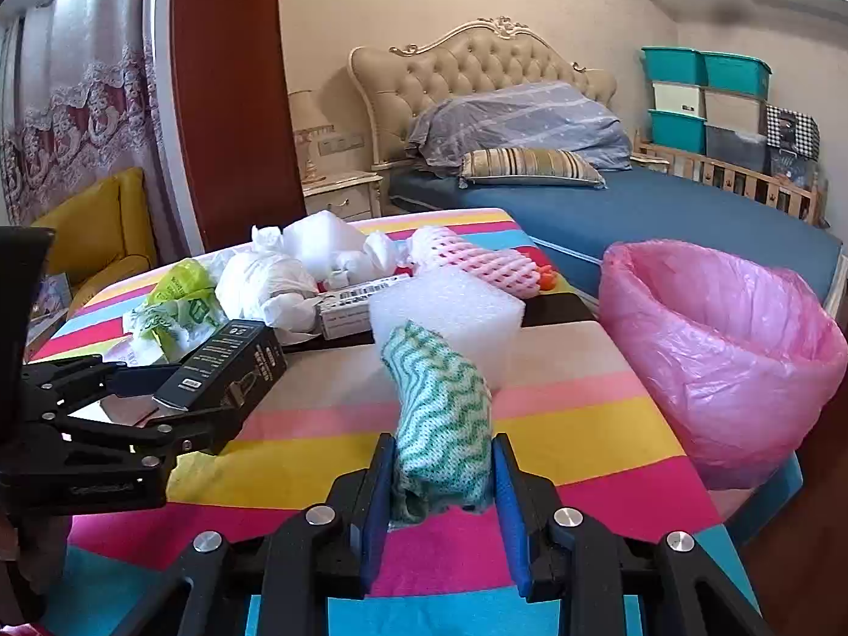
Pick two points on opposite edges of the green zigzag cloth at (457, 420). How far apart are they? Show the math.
Real size ≈ 2.9 cm
Edge pixels: (398, 424), (490, 419)
Size in pixels = √((490 - 398)² + (424 - 419)²) = 92 px
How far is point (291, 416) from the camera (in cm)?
20.6
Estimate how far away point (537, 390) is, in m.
0.208
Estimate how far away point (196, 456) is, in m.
0.182
